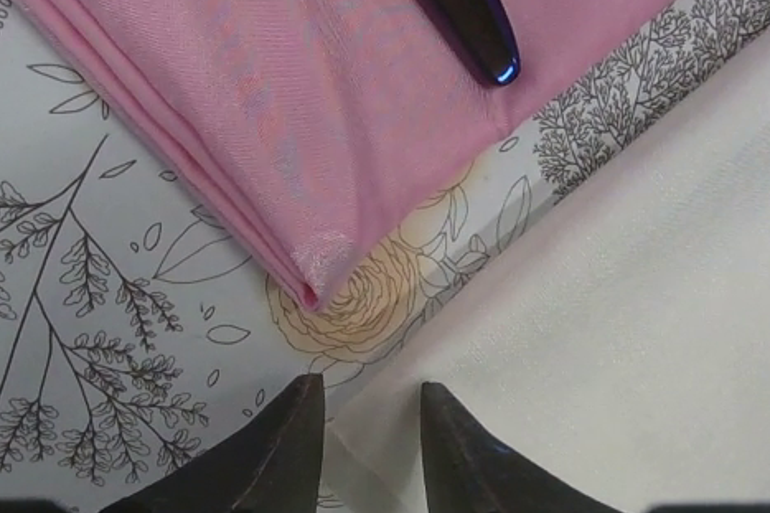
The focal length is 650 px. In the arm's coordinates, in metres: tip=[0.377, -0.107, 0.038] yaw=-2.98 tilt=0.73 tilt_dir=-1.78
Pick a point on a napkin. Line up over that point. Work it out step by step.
Napkin: pixel (694, 337)
Where the gripper would land: (348, 372)
Gap right in the image ≈ 0.110 m
Gap up in the image ≈ 0.002 m
Image right, in the arm's axes = (cos(yaw), sin(yaw)) = (cos(-2.98), sin(-2.98)) = (-0.987, -0.161)
Image up, in the arm's axes = (-sin(yaw), cos(yaw)) = (0.161, -0.987)
Move = gap right × image right + gap up × image up = 0.110 × (-0.987, -0.161) + 0.002 × (0.161, -0.987) = (-0.108, -0.020) m
Goal = tip + move = (0.377, -0.107) + (-0.108, -0.020) = (0.269, -0.127) m
Distance to move = √((-0.108)² + (-0.020)²) = 0.110 m
Lined up before moving (within 0.02 m)? 0.110 ≥ 0.02, so no
